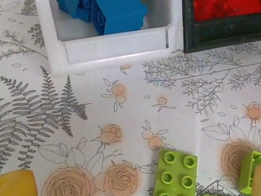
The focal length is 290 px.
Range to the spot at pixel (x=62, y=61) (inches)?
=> The camera is 9.4 in from the spot at pixel (x=62, y=61).
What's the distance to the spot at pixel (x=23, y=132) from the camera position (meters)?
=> It's 0.246 m away.
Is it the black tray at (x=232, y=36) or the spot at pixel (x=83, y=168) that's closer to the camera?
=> That would be the spot at pixel (x=83, y=168).
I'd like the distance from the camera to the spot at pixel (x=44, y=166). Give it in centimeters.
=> Depth: 23.4 cm.
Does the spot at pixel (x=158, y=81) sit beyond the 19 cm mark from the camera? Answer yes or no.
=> yes
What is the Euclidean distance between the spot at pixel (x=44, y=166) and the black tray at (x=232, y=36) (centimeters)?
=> The distance is about 20.8 cm.
